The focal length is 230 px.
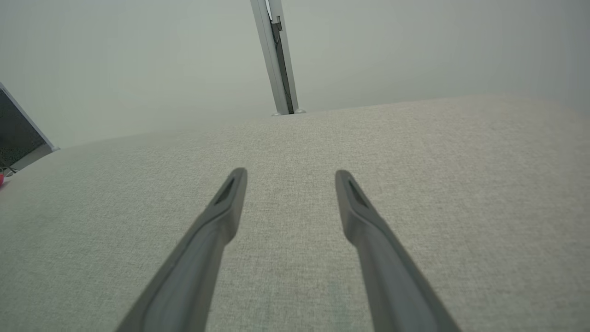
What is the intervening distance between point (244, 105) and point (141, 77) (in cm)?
32.9

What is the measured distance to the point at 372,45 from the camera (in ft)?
1.941

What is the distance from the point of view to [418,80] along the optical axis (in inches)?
24.66

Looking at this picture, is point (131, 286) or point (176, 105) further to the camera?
point (176, 105)

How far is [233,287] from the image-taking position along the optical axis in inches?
6.54

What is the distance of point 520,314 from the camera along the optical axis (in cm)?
12.5

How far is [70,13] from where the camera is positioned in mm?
594

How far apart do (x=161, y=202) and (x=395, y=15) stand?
642 millimetres

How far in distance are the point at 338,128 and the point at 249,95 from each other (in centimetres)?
45.5

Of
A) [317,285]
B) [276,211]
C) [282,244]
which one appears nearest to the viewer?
[317,285]

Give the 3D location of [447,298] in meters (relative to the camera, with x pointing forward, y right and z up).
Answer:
(0.139, 0.097, -0.085)

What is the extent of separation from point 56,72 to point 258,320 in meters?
1.021

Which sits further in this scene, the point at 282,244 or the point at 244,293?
the point at 282,244

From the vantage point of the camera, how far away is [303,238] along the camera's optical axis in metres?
0.188

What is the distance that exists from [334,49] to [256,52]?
0.711 ft

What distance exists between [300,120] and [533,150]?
29.9cm

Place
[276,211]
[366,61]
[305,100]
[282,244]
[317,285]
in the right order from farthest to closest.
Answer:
[305,100]
[366,61]
[276,211]
[282,244]
[317,285]

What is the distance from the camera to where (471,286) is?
142 millimetres

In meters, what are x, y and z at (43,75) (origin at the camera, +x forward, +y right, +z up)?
(0.708, -0.837, 0.294)

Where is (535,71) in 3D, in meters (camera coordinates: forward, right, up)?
(0.568, 0.644, 0.246)

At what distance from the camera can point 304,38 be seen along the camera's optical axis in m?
0.601

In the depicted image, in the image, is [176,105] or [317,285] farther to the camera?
[176,105]

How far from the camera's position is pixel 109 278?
0.188m
